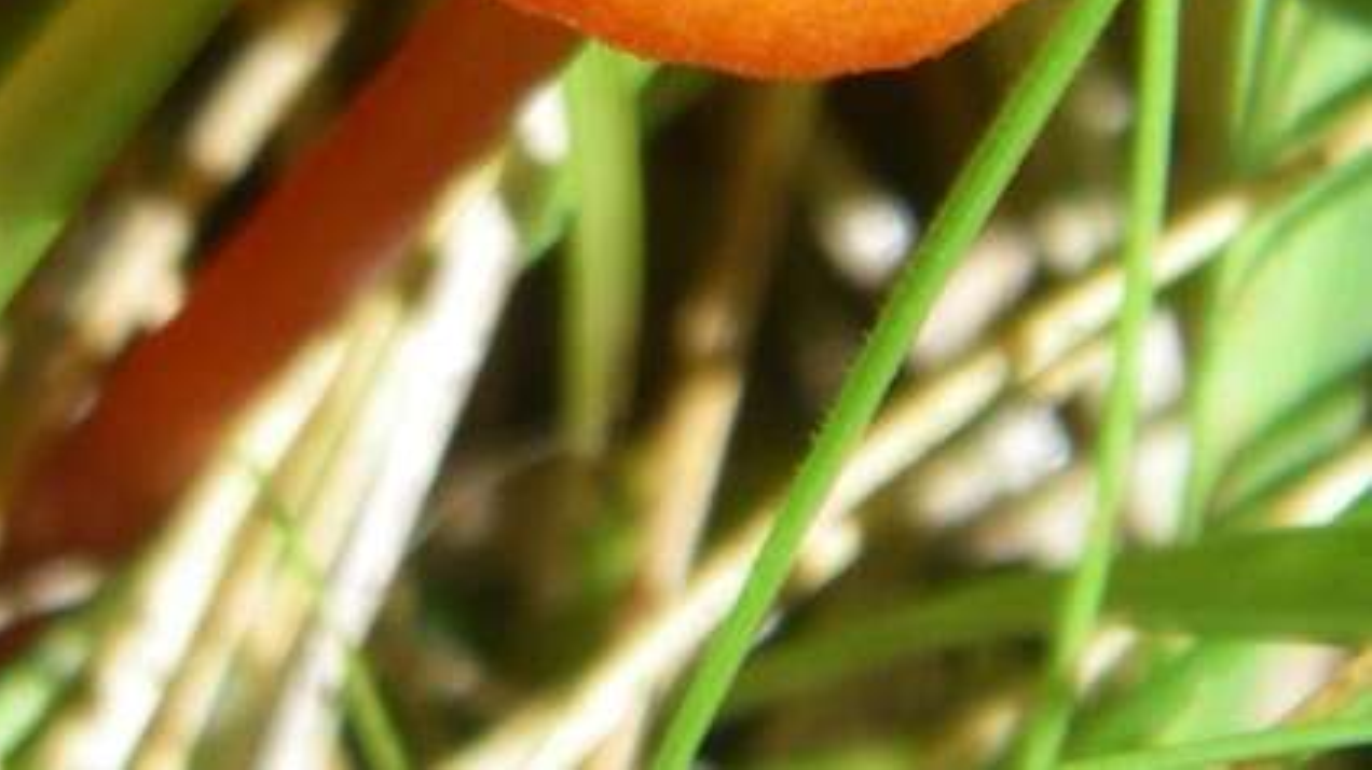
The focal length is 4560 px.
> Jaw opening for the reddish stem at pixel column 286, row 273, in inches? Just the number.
0.1
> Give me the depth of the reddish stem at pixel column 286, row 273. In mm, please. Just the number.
85
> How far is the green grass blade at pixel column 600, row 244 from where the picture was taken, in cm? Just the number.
8.8
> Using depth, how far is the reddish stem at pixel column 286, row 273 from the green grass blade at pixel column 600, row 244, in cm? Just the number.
0.6
